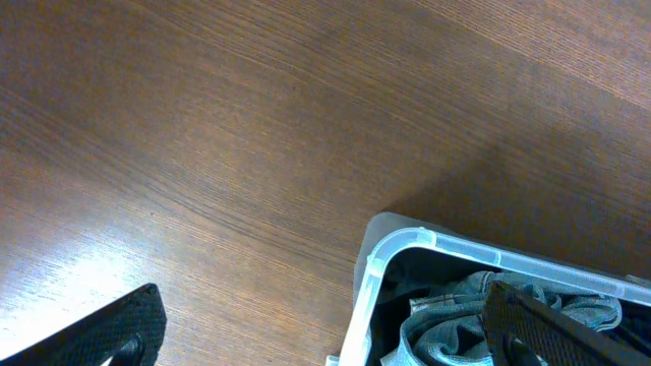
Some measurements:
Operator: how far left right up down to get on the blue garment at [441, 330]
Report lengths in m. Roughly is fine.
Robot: 0.07 m right and 0.10 m down.
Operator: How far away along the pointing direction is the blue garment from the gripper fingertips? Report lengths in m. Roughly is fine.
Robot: About 0.08 m.
